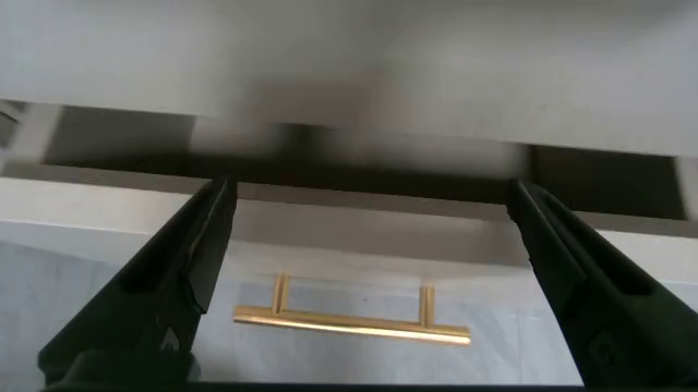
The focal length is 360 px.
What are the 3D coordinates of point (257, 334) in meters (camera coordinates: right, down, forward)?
(-0.149, 0.234, 0.591)

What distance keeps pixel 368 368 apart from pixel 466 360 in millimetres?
158

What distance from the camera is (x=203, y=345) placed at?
0.59 meters

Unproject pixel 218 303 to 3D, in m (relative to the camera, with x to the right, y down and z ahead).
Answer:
(-0.222, 0.188, 0.613)

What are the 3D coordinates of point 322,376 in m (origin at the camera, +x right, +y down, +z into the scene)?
(-0.040, 0.294, 0.572)

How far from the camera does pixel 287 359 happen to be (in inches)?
22.79

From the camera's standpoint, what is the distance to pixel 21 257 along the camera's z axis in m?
0.65

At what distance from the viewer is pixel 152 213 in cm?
15.4

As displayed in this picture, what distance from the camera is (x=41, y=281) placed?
635mm

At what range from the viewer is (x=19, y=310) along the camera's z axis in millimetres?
623

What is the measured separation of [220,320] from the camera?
60.3 centimetres

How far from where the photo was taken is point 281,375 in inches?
22.66

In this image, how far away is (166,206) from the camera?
6.08 inches
